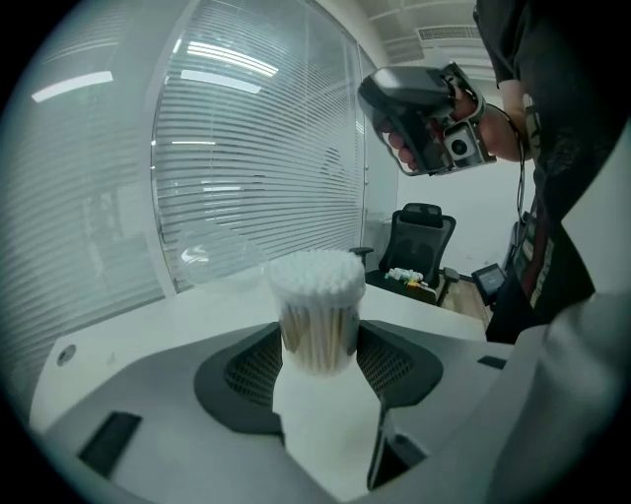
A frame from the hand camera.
Point to the cotton swab container, then give the depth in mm.
(317, 295), 61 mm
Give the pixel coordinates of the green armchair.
not in frame
Tell me how far into the scene the surface at (245, 140) sits, measured from the camera. A rough figure will do.
roughly 357 mm
